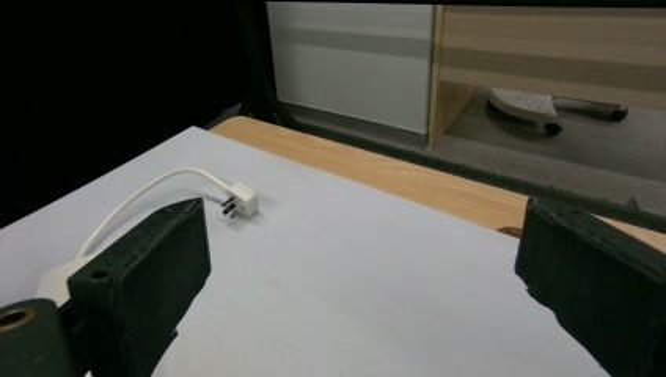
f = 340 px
Is the plug at (241, 203) more than 19 mm in width?
(1) No
(2) Yes
=> 2
The plug at (241, 203) — depth?
(1) 391 mm
(2) 731 mm
=> 1
